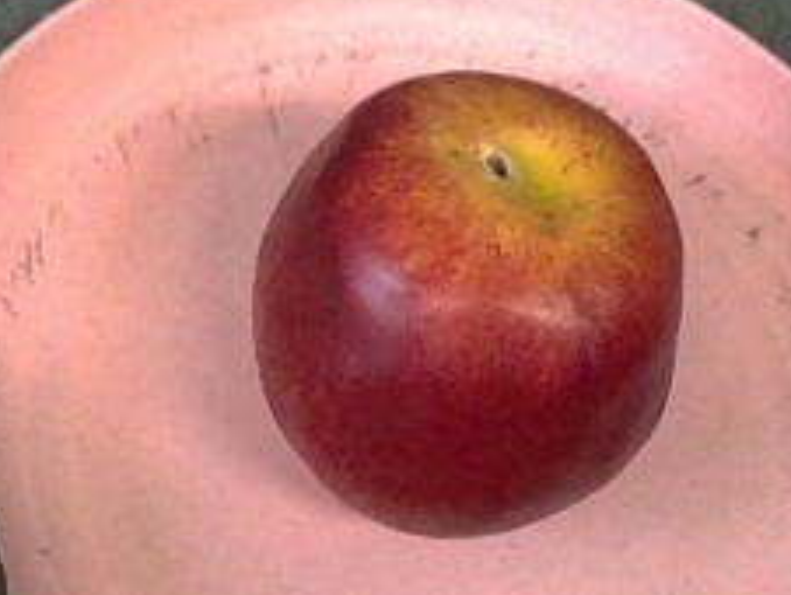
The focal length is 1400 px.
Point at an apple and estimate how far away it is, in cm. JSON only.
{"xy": [470, 264], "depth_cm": 22.5}
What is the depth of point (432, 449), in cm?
22.6
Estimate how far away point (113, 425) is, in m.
0.271
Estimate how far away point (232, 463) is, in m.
0.272
